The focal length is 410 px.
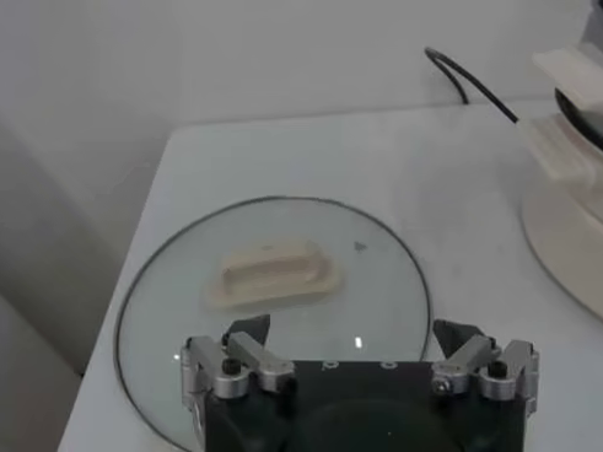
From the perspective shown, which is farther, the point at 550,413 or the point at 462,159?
the point at 462,159

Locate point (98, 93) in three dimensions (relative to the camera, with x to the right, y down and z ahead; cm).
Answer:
(-27.7, -18.1, 57.5)

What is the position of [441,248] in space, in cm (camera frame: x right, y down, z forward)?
(14.4, 2.3, 40.5)

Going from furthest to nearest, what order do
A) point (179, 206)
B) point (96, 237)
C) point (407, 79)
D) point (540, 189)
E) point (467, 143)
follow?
point (96, 237) > point (407, 79) > point (467, 143) > point (179, 206) > point (540, 189)

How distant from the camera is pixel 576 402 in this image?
0.285m

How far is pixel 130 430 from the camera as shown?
301 mm

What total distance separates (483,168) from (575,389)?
284 mm

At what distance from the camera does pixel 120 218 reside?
72.1 cm

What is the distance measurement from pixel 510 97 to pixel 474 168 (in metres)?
0.210

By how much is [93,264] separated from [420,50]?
68.8 centimetres

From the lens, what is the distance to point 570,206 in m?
0.323

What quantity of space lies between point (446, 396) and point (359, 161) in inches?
16.04

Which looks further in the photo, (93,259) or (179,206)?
(93,259)

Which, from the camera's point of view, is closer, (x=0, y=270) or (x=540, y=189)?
(x=540, y=189)

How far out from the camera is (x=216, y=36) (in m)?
0.530

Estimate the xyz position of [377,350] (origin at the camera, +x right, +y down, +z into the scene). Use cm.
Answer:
(6.3, 10.2, 32.5)

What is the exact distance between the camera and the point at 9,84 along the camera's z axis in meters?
0.560

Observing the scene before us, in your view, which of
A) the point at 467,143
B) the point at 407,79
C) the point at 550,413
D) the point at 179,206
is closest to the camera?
the point at 550,413

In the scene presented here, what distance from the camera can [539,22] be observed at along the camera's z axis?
0.533 metres

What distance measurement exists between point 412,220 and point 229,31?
0.337m

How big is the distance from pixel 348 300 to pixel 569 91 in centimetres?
23.2

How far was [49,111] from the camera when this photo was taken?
1.928 ft

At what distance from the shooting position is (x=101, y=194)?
2.248 ft
